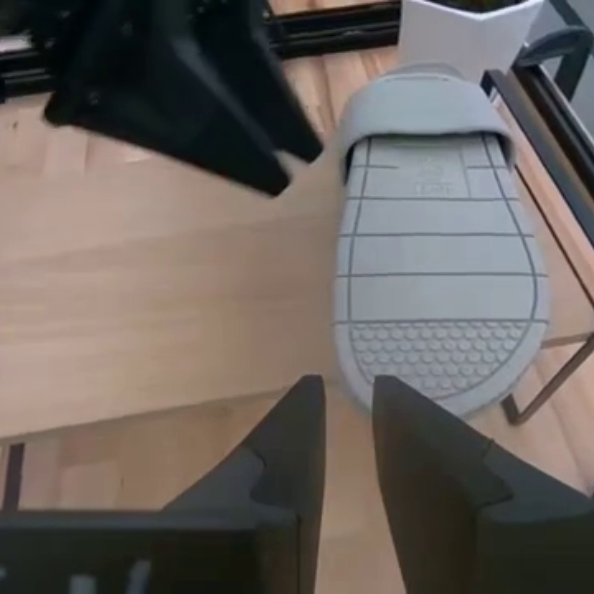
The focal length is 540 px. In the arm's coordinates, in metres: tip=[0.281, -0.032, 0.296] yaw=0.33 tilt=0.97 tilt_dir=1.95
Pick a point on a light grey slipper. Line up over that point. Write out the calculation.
Light grey slipper: pixel (443, 294)
Spot straight below the gripper: (357, 548)
Offset right in the image ~ 0.044 m
Offset up in the image ~ 0.096 m
Image right, in the arm's axes = (cos(yaw), sin(yaw)) = (cos(0.33), sin(0.33)) = (0.946, 0.324)
Image up, in the arm's axes = (-sin(yaw), cos(yaw)) = (-0.324, 0.946)
Move = offset right * image right + offset up * image up = 0.044 * (0.946, 0.324) + 0.096 * (-0.324, 0.946) = (0.011, 0.105) m
New position = tip + move = (0.281, -0.032) + (0.011, 0.105) = (0.292, 0.073) m
Distance to move = sqrt(0.011**2 + 0.105**2) = 0.106 m
Already lined up (within 0.02 m)? 0.106 >= 0.02, so no
